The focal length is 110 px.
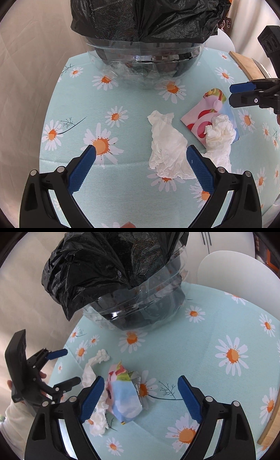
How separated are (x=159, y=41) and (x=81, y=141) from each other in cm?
17.3

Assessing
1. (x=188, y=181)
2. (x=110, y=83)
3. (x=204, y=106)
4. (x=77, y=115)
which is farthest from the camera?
(x=110, y=83)

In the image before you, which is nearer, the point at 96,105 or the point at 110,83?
the point at 96,105

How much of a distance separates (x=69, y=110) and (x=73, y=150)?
80 mm

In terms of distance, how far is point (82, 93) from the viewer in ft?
0.67

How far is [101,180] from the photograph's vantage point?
13.1 centimetres

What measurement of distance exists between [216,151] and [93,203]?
0.593ft

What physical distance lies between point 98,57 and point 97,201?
0.724ft

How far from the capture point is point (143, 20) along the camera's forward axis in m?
0.07

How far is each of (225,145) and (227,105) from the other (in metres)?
0.06

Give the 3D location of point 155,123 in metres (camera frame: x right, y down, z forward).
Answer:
(0.022, 0.013, 0.155)

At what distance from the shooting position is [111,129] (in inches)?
6.59

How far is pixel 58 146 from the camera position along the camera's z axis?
5.99 inches

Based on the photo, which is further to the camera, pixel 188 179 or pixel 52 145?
pixel 52 145

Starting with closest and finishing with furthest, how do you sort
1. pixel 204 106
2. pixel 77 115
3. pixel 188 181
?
pixel 188 181, pixel 204 106, pixel 77 115

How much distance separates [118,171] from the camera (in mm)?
138

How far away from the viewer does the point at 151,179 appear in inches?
5.20

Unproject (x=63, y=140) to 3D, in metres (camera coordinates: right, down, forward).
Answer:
(-0.132, 0.046, 0.158)

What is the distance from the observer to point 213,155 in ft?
0.35

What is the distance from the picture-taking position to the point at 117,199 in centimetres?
11.8

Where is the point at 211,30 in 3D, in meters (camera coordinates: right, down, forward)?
(0.075, -0.087, 0.074)

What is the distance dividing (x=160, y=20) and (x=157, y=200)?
0.665 ft

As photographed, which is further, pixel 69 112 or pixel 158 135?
pixel 69 112
